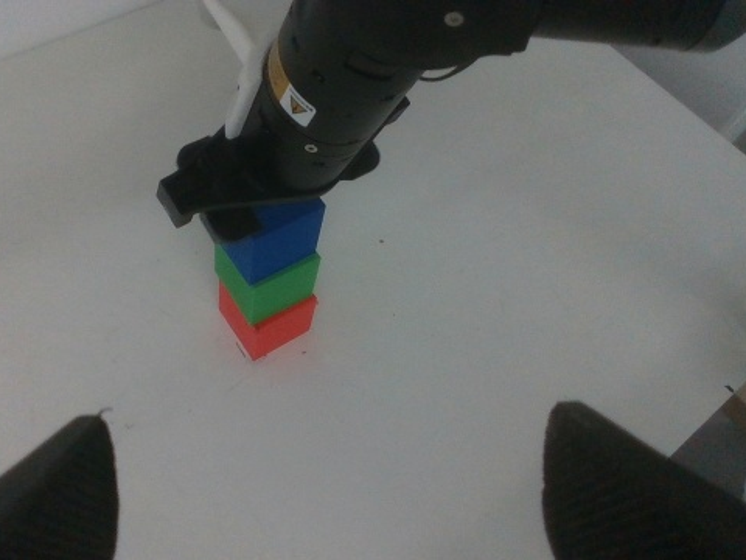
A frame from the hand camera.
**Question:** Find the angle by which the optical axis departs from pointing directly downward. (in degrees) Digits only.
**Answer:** 32

